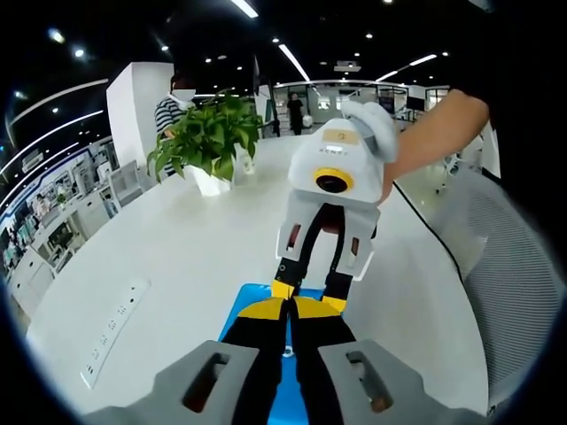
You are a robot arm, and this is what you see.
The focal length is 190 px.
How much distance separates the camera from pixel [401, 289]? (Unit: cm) 22.7cm.
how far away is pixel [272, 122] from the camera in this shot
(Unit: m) 1.813m.
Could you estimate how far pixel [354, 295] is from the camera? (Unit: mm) 239mm.
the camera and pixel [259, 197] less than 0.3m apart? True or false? False.
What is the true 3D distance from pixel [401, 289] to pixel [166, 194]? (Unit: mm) 894mm.
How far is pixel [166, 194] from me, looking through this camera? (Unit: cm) 72.1cm.
